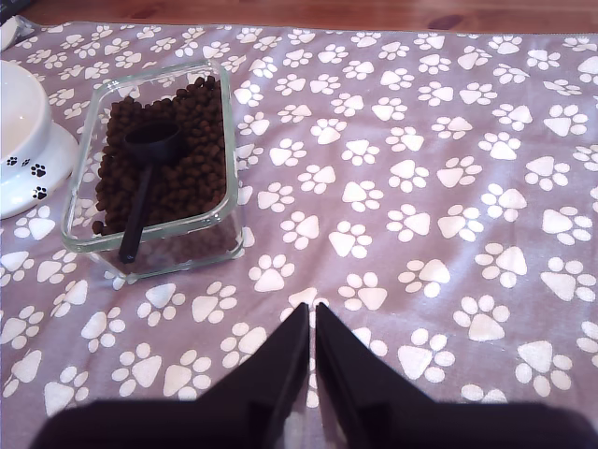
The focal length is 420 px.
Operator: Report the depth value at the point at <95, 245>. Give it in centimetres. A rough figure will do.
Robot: 27 cm.
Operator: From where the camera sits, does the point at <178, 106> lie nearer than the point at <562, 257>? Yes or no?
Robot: No.
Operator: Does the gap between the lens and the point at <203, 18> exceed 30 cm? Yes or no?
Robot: Yes.
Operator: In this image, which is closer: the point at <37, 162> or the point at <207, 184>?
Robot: The point at <207, 184>.
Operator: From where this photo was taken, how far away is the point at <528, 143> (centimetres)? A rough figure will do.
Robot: 34 cm.
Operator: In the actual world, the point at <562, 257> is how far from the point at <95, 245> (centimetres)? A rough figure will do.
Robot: 30 cm.
